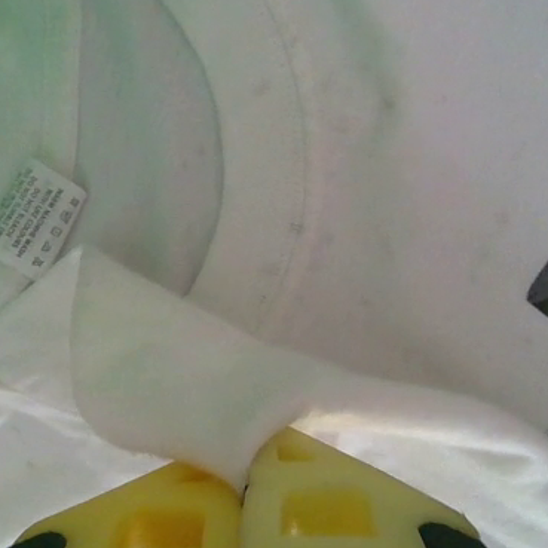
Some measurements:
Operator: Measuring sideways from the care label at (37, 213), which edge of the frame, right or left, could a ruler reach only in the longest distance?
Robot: Right.
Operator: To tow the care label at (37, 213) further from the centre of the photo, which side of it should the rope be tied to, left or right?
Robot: Left.
